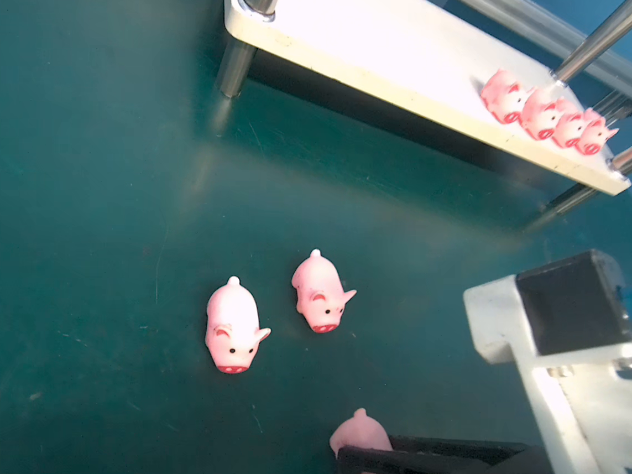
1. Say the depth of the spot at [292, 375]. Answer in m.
Approx. 0.225 m
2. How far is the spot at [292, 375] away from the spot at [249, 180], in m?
Approx. 0.144 m
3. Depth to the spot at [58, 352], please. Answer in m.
Approx. 0.159 m
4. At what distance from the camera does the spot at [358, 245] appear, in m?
Approx. 0.322 m
